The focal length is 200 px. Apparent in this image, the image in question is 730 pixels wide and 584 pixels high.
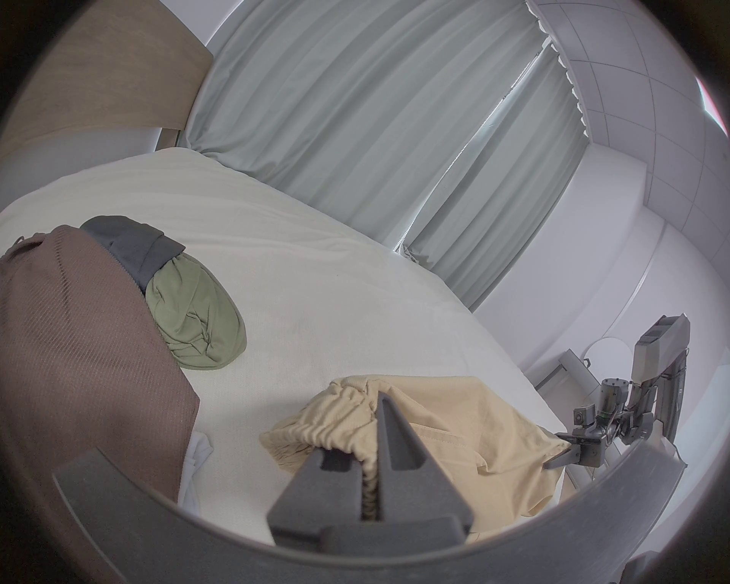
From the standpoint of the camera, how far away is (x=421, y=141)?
94.5cm

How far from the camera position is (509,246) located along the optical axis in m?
1.64

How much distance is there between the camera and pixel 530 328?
5.391 ft

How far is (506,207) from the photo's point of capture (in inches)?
54.95

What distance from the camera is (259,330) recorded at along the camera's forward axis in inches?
9.16

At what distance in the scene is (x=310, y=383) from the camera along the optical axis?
0.22 m

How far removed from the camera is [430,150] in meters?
0.99

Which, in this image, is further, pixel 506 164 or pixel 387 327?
pixel 506 164

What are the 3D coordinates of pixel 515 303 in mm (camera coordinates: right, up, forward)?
(1589, -113, 1769)

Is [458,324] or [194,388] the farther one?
[458,324]

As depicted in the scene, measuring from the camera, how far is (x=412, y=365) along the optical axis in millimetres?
365

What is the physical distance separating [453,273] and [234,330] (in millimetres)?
1831

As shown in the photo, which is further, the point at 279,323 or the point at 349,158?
the point at 349,158

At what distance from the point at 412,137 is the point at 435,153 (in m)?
0.19

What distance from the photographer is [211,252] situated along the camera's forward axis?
0.28 meters

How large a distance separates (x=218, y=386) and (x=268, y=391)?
0.05 metres

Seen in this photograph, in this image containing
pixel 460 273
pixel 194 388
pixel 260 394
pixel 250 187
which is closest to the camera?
pixel 194 388

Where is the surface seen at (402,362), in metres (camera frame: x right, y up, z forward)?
(0.071, -0.131, 0.356)

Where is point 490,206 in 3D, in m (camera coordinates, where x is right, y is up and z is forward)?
(1.012, 0.693, 1.348)

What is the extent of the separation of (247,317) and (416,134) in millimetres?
1235

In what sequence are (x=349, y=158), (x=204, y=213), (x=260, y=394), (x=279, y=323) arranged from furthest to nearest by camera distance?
(x=349, y=158) → (x=204, y=213) → (x=279, y=323) → (x=260, y=394)

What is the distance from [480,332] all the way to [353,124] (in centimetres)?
129.1

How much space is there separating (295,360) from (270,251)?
262 mm
